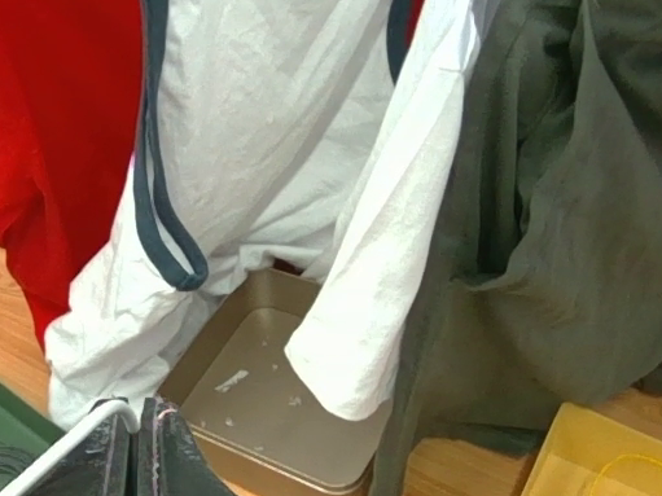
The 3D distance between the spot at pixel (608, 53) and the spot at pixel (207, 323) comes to 17in.
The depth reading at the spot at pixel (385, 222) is 17in.
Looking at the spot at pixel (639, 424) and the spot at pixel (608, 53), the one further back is the spot at pixel (639, 424).
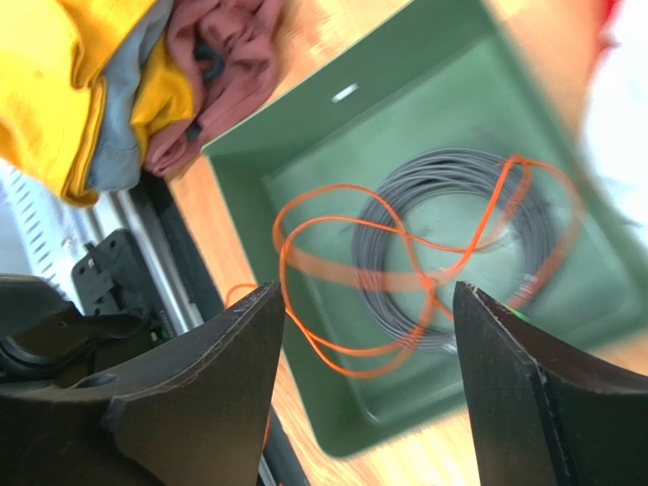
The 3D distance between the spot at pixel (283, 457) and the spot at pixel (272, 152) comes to 8in.
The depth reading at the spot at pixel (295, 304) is 12in.
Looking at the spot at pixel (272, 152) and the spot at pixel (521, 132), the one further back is the spot at pixel (272, 152).
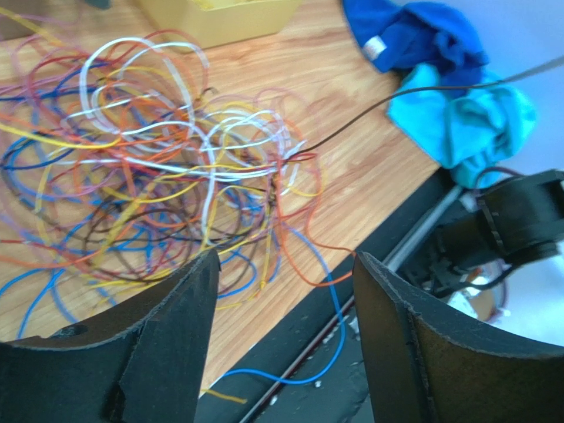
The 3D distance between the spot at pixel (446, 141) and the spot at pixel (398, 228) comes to 8in.
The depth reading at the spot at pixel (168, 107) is 14in.
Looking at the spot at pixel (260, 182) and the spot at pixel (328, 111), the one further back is the spot at pixel (328, 111).
